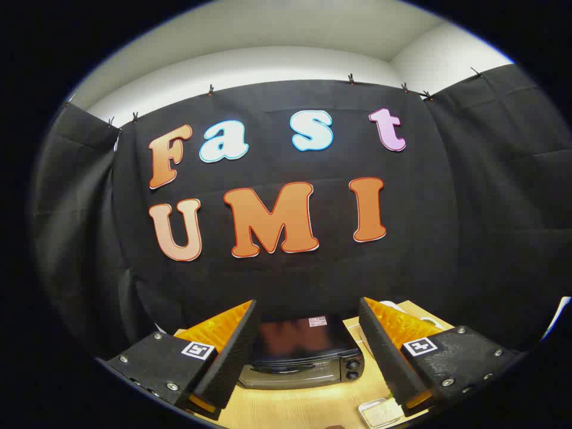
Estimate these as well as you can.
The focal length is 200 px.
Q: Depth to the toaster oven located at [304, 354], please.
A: 30.8 cm
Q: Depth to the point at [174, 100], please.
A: 80.0 cm
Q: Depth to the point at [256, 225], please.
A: 73.8 cm
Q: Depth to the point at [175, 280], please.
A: 75.8 cm
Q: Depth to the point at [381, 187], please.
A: 76.8 cm
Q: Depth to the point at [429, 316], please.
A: 51.4 cm
